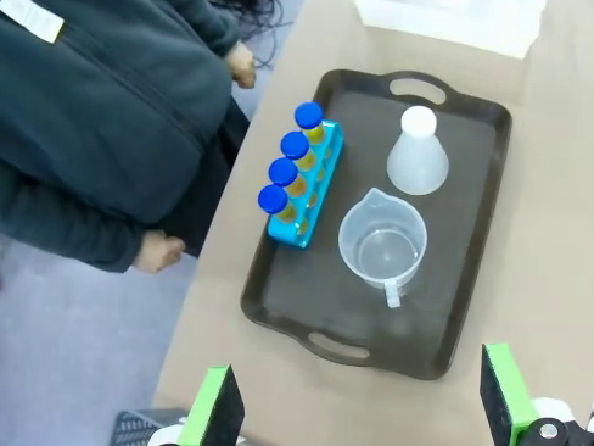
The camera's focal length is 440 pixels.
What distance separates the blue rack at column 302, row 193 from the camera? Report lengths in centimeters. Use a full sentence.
From the lens, the blue rack at column 302, row 193 is about 56.8 centimeters away.

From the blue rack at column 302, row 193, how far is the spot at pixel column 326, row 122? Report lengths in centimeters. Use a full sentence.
The distance from the blue rack at column 302, row 193 to the spot at pixel column 326, row 122 is 10.4 centimeters.

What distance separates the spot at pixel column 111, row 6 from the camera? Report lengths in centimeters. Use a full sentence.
The camera sees the spot at pixel column 111, row 6 at a depth of 49.3 centimeters.

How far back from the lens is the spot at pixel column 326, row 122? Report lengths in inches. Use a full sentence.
From the viewpoint of this photo, the spot at pixel column 326, row 122 is 23.1 inches away.

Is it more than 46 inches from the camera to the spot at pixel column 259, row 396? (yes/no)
No.

